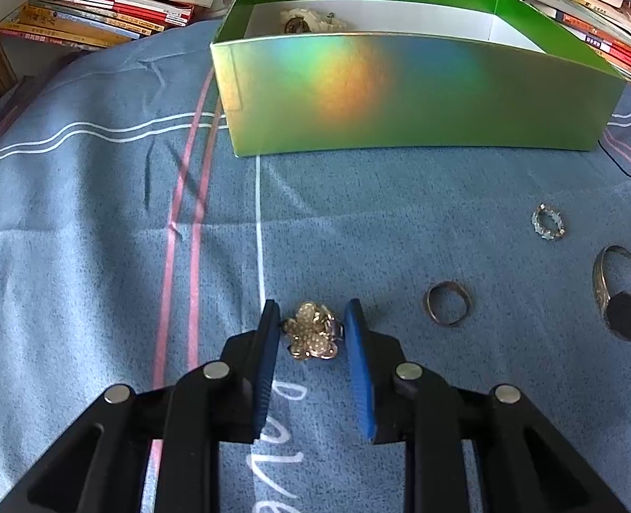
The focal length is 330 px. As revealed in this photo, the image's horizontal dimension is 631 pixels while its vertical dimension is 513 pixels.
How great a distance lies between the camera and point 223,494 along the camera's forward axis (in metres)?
0.094

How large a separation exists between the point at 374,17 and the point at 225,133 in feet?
0.698

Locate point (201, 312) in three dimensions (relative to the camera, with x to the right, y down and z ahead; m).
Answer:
(-0.049, 0.025, 0.134)

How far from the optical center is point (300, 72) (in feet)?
0.446

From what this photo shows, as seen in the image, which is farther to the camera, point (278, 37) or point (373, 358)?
point (278, 37)

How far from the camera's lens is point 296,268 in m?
0.144

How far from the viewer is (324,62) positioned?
0.132 m

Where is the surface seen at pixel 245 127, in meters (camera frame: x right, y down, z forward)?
(-0.037, -0.068, 0.162)

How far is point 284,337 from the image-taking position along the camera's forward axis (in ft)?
0.414

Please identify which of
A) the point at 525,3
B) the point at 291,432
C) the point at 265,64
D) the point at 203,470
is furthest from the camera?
the point at 525,3

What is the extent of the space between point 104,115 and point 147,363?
8.56 inches

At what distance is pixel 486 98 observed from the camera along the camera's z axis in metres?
0.150

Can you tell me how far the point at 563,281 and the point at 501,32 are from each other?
11.56 inches

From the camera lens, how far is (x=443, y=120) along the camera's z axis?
165 mm

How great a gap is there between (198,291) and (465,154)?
169 millimetres

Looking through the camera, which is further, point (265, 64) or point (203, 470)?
point (265, 64)

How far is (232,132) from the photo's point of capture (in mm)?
164

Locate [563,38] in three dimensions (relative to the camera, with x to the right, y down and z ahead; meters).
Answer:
(0.215, -0.178, 0.172)

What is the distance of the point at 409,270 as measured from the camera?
142 mm

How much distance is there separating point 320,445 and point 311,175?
0.131 metres

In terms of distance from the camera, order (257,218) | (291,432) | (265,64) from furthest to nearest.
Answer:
(257,218) > (265,64) > (291,432)

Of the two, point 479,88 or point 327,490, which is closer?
point 327,490

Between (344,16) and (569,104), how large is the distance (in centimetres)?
23.0
